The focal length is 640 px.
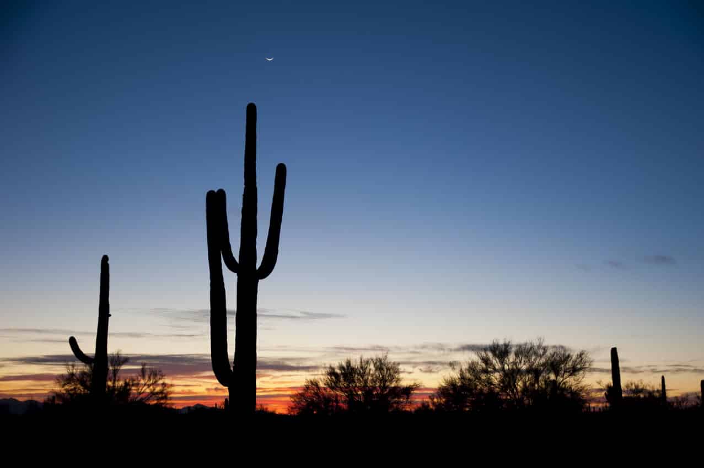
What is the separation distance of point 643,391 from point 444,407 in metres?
20.1

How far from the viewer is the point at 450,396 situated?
132 feet

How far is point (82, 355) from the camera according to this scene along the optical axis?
773 inches

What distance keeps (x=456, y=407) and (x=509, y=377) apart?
3875 millimetres

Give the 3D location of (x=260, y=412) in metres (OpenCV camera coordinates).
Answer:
(-4.24, 8.26, 29.72)

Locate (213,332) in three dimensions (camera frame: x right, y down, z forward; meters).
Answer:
(-2.46, 1.74, 11.36)

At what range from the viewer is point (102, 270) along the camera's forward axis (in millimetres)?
19344

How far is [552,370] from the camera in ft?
133

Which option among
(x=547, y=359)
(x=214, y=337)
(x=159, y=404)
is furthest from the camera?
(x=547, y=359)

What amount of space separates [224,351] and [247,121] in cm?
470

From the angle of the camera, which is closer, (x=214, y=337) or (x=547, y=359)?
(x=214, y=337)

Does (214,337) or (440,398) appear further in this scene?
(440,398)

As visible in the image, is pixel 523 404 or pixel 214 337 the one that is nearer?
pixel 214 337

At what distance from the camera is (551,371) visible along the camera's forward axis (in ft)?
133

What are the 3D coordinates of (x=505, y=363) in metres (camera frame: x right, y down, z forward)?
(9.66, 8.18, 40.41)

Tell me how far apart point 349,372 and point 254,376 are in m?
32.8

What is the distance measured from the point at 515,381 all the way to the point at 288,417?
18.9 metres

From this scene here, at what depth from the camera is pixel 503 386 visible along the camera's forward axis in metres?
39.9

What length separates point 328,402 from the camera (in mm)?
42906

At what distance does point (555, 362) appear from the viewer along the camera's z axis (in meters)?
40.5

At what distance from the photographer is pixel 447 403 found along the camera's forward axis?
3978cm

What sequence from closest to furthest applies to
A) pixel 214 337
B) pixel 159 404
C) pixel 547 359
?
pixel 214 337, pixel 159 404, pixel 547 359

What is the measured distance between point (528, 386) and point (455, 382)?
14.7ft
